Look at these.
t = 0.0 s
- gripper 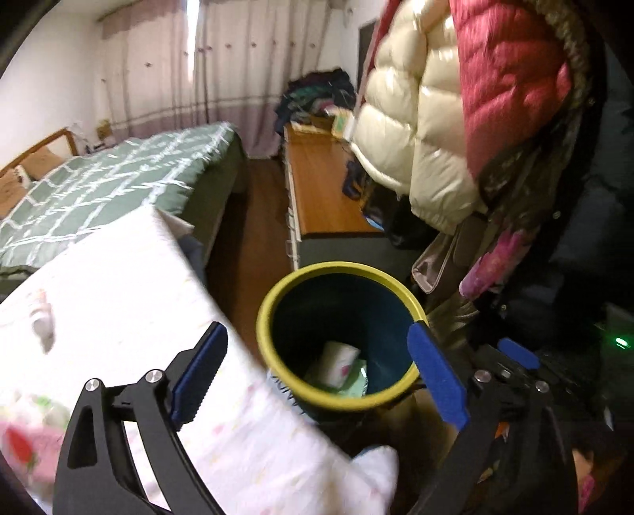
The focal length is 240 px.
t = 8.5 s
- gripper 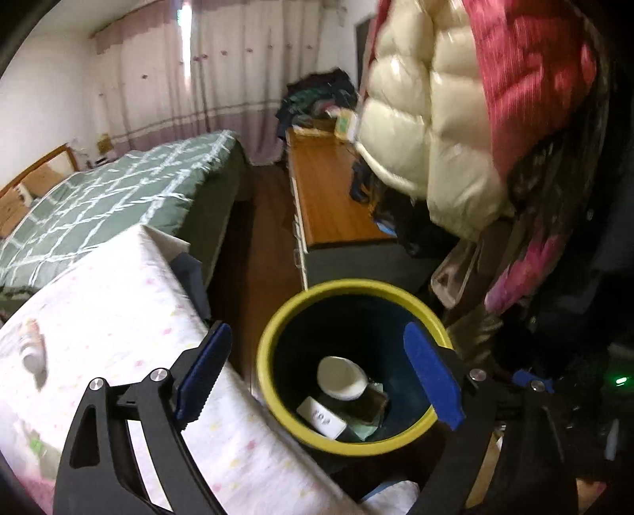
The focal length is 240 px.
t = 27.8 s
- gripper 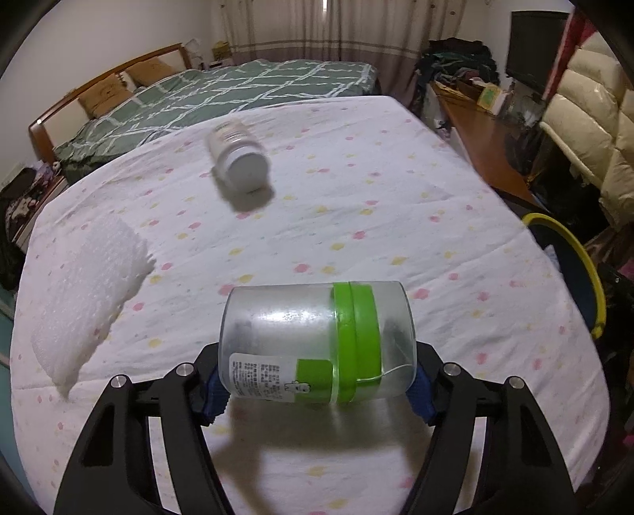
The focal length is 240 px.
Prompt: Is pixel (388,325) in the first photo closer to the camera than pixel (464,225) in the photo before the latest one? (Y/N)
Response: N.

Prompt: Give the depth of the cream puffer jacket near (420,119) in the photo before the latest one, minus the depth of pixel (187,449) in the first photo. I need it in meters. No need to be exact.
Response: 0.13 meters.

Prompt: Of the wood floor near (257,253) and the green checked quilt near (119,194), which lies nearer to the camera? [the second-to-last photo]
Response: The green checked quilt.

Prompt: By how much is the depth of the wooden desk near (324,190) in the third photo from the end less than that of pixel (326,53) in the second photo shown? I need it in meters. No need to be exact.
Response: 1.11 meters.

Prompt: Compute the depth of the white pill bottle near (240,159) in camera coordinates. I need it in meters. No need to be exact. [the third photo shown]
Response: 0.17 meters.

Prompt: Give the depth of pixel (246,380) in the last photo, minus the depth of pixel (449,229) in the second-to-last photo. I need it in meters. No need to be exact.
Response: -0.24 meters.

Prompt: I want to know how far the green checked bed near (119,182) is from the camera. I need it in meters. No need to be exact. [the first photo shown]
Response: 0.94 meters.

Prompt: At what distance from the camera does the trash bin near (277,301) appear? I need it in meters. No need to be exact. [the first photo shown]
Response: 0.35 meters.

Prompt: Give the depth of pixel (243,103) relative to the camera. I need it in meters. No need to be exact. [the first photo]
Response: 2.27 meters.

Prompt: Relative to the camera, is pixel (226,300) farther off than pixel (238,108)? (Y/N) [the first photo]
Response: N.

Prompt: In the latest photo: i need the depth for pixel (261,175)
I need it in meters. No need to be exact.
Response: 0.19 meters.

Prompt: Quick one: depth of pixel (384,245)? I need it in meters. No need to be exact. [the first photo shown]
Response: 0.72 meters.

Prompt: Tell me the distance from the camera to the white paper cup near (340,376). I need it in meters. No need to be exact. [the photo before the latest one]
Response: 0.35 meters.

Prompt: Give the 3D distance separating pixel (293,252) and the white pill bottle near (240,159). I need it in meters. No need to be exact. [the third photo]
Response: 0.09 meters.

